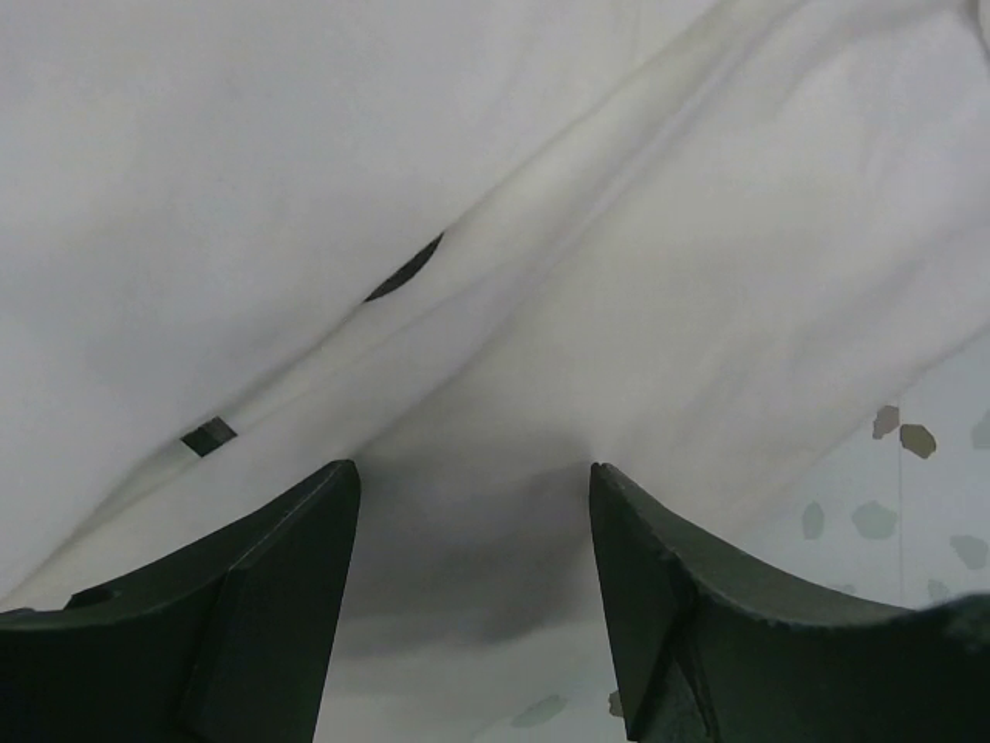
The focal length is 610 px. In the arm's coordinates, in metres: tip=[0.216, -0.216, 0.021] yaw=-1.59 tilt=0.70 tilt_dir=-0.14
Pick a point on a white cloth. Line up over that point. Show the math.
White cloth: at (730, 259)
Where the gripper would land: (469, 464)
Offset right in the image ≈ 0.068 m
Offset up in the image ≈ 0.053 m
Image right, in the arm's axes = (cos(yaw), sin(yaw)) = (cos(-1.59), sin(-1.59)) = (-0.019, -1.000)
Image up, in the arm's axes = (-sin(yaw), cos(yaw)) = (1.000, -0.019)
Move = offset right × image right + offset up × image up = 0.068 × (-0.019, -1.000) + 0.053 × (1.000, -0.019) = (0.052, -0.069) m
New position = tip + move = (0.216, -0.216) + (0.052, -0.069) = (0.268, -0.285) m
Length of the move = √(0.052² + (-0.069)²) = 0.086 m
Lined up to begin with (within 0.02 m)? 0.086 ≥ 0.02, so no
